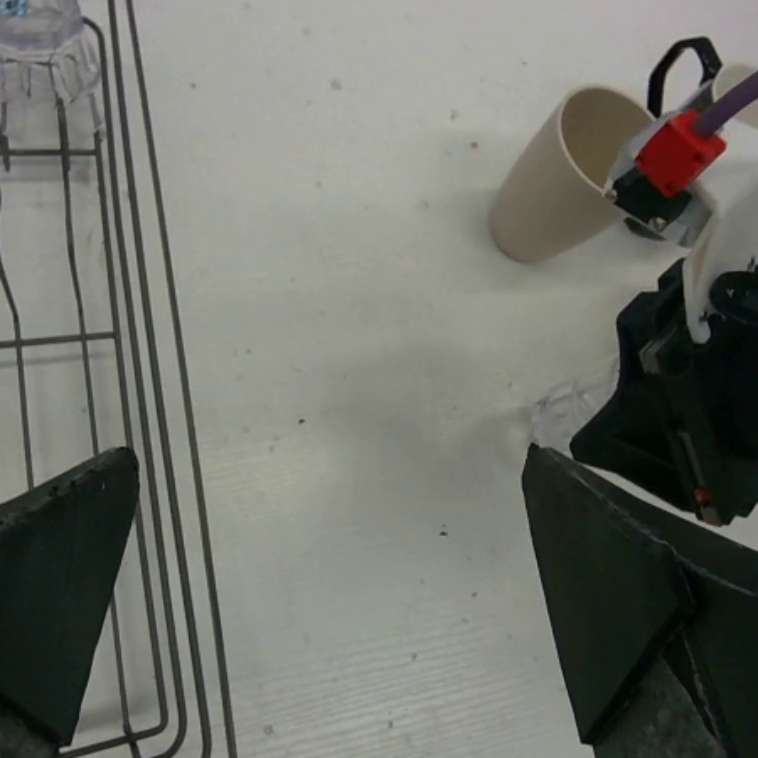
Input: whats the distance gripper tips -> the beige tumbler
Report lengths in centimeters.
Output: 29.7
